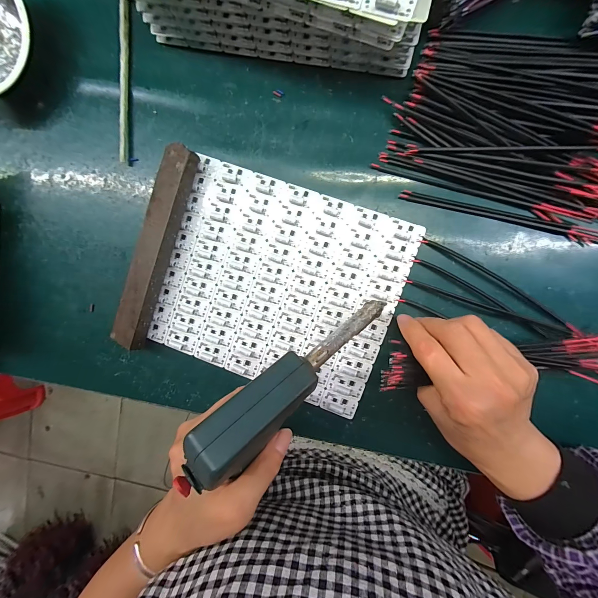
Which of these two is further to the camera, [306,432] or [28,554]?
[28,554]

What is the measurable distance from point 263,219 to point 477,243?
0.203 meters

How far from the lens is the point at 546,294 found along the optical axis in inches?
9.67

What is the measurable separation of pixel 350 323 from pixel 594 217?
23.7 centimetres

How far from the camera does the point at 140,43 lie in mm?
273

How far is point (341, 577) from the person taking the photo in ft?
0.559

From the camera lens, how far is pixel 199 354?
284mm

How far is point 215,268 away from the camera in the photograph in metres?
0.279

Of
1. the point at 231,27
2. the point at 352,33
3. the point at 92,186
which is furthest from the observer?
the point at 92,186

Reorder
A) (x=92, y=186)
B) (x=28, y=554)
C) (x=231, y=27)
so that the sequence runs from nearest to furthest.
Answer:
(x=231, y=27)
(x=92, y=186)
(x=28, y=554)

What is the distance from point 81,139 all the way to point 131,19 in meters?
0.126

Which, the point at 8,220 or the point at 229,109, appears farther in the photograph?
the point at 8,220

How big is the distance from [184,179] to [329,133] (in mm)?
145

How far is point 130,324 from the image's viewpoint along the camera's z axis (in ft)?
0.873

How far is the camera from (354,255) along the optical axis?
26.4cm

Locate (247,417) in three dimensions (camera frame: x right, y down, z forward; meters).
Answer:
(-0.028, 0.066, 0.151)

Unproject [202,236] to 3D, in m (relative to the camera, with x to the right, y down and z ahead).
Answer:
(-0.099, -0.064, 0.278)

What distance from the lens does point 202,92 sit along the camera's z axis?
27.0cm

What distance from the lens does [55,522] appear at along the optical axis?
39.73 inches

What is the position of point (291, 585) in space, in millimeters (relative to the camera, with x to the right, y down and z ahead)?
(-5, 178, 169)

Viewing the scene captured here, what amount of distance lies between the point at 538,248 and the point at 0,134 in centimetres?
55.2

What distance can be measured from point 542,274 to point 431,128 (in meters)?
0.166

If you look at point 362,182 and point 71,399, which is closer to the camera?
point 362,182
